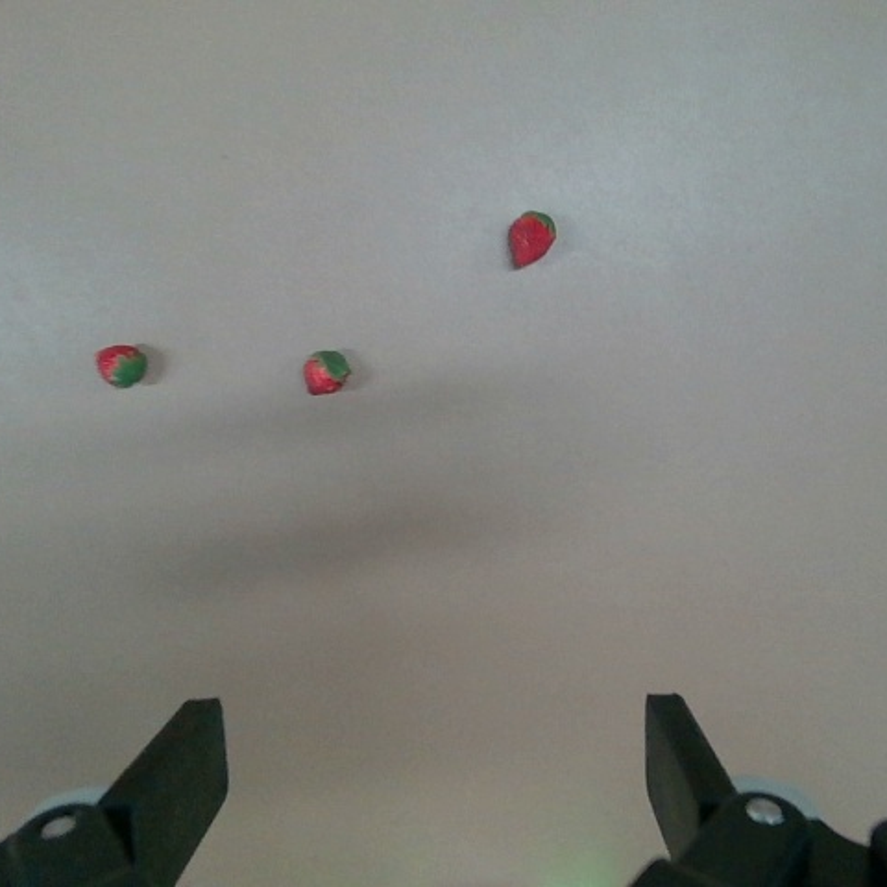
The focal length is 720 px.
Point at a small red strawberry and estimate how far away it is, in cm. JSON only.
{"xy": [534, 231], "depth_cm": 50.1}
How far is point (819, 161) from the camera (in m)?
0.508
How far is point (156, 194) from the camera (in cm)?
51.6
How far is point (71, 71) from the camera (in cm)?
49.7
